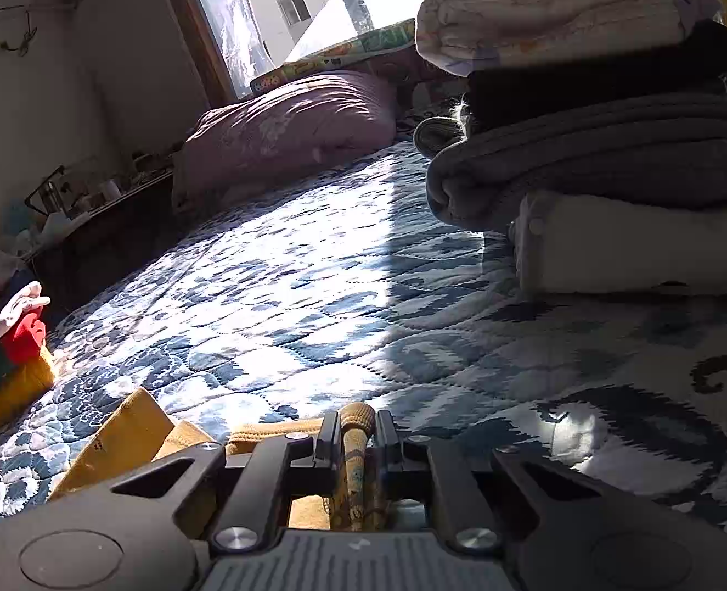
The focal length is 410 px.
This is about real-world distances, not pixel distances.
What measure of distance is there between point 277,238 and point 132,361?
289mm

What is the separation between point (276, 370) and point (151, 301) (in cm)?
40.6

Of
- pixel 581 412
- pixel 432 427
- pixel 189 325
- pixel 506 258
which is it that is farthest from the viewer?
pixel 189 325

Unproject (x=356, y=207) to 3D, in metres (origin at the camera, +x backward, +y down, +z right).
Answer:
(-0.587, -0.128, -0.010)

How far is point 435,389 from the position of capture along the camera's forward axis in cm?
19.8

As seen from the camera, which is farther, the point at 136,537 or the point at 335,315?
the point at 335,315

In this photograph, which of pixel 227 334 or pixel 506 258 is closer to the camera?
pixel 506 258

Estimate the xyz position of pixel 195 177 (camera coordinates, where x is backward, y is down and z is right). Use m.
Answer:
(-1.143, -0.368, -0.512)

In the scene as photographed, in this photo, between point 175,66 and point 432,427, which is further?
point 175,66

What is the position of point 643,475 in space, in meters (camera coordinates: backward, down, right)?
(-0.111, 0.063, 0.102)

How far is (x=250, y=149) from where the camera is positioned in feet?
3.513

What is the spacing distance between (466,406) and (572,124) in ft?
0.564

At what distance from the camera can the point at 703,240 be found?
6.32 inches

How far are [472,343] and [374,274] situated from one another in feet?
0.437

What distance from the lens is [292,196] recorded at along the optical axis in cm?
90.3

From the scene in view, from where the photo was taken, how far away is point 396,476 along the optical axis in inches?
3.45

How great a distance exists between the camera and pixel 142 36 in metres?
1.526

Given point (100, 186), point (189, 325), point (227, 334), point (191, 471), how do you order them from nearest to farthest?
point (191, 471) < point (227, 334) < point (189, 325) < point (100, 186)

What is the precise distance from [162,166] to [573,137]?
188.5 cm

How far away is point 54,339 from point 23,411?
312mm

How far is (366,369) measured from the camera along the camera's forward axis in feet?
0.757

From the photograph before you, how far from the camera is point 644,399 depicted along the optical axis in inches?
5.48

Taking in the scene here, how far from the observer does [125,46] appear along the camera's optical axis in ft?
5.135
